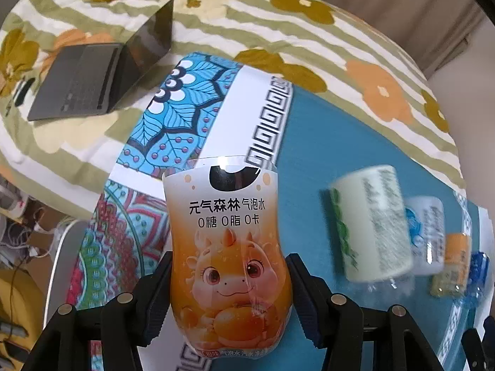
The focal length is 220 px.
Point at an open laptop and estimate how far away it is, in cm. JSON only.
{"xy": [100, 70], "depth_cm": 39.8}
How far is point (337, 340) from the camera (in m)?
0.053
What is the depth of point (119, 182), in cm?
16.1
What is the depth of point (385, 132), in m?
0.474
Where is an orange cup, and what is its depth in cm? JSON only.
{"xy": [229, 264], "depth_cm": 7.8}
